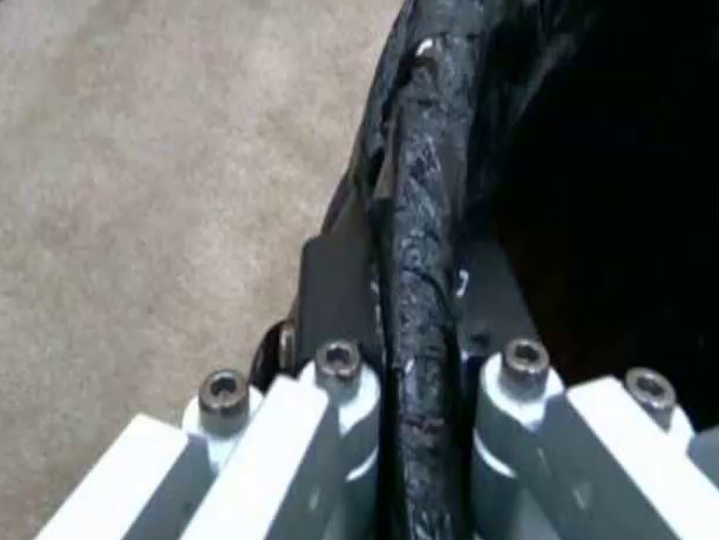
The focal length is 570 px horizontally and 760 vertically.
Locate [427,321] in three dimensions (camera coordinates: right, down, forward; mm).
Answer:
(11, 6, 95)

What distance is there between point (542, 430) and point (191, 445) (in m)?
0.048

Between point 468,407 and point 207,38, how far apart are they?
69.8cm

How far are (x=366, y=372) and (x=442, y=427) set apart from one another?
1.3cm

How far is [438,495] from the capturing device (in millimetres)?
87

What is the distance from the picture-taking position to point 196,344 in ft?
1.625

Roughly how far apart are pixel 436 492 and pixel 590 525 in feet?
0.073

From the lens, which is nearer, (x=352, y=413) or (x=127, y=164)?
(x=352, y=413)

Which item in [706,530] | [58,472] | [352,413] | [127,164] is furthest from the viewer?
[127,164]

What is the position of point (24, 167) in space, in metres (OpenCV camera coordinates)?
(-0.317, -0.073, 0.528)

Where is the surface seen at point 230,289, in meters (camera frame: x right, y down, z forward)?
(-0.120, 0.013, 0.534)

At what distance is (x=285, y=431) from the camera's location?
7.5 cm

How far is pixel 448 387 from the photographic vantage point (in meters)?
0.093

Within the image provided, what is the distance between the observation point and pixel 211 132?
631 mm

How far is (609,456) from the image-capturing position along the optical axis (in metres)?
0.068

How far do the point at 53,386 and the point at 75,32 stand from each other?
353 millimetres

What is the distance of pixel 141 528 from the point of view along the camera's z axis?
0.221 ft

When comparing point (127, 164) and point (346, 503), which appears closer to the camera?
point (346, 503)

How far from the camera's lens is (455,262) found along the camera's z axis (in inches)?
4.07

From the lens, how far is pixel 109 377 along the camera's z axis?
457 mm

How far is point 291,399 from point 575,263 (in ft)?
0.558

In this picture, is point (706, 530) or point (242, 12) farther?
point (242, 12)

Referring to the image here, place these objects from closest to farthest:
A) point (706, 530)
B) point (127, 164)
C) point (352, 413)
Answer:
point (706, 530)
point (352, 413)
point (127, 164)
